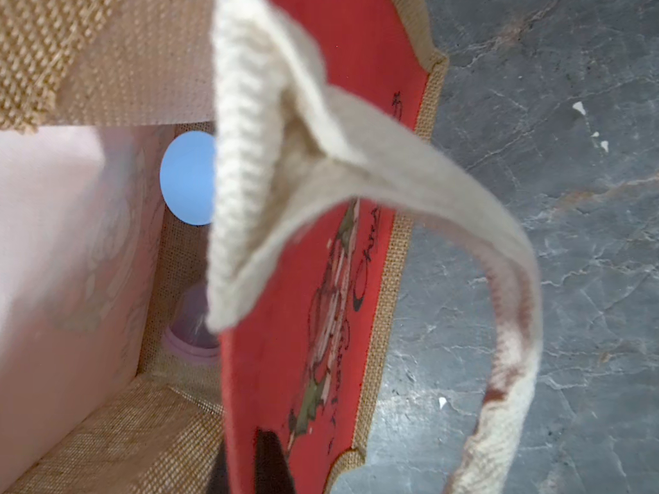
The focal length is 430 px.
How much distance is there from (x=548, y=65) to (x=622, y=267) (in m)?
0.12

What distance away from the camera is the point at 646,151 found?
10.80 inches

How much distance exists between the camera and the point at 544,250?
0.944 ft

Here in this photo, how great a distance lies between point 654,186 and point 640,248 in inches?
1.33

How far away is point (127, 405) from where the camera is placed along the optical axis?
9.00 inches

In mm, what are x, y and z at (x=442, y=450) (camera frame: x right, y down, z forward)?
(70, 123, 312)

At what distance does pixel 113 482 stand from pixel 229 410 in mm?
159

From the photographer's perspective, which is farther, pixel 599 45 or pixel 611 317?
pixel 611 317

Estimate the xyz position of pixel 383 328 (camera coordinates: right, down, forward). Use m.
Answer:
(0.030, 0.045, 0.280)

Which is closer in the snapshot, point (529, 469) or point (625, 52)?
point (625, 52)

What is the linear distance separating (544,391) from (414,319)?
0.08 metres

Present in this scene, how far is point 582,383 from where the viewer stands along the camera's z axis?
297 mm

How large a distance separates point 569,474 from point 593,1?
0.864ft

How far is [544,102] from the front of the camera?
276 millimetres

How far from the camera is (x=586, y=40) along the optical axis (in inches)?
10.59

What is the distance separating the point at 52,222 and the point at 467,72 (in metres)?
0.25

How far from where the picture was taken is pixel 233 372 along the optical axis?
6.6cm

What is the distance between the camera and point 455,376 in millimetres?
305

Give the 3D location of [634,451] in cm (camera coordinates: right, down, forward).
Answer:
(17.4, 11.0, 29.8)

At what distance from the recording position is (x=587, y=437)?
11.83 inches

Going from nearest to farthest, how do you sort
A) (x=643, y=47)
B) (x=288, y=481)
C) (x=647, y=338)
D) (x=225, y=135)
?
1. (x=225, y=135)
2. (x=288, y=481)
3. (x=643, y=47)
4. (x=647, y=338)

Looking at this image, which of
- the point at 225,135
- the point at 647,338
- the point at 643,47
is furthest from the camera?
the point at 647,338

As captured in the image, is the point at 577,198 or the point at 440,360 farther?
the point at 440,360
